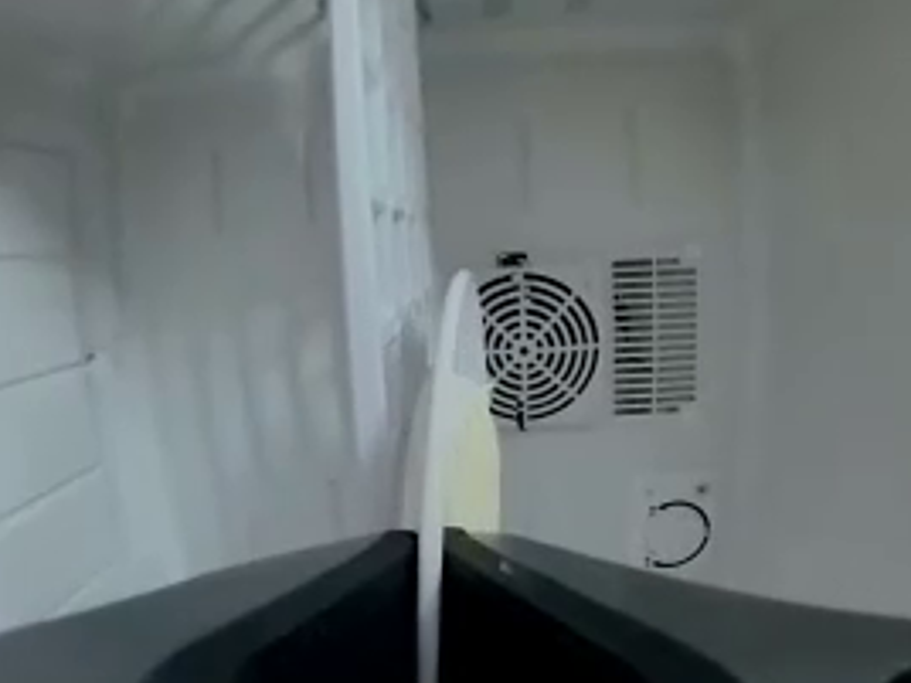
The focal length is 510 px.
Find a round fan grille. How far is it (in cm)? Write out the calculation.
Position in the image: (545, 334)
Edge pixels: (535, 274), (549, 416)
Apparent size = √((549 − 535)² + (416 − 274)²) = 143 px
True size ≈ 7.8 cm
Distance = focal length × true size / apparent size = 510 × 7.8 / 143 = 27.8 cm
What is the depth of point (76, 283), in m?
0.254
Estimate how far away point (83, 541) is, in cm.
24.2
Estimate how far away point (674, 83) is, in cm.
24.5
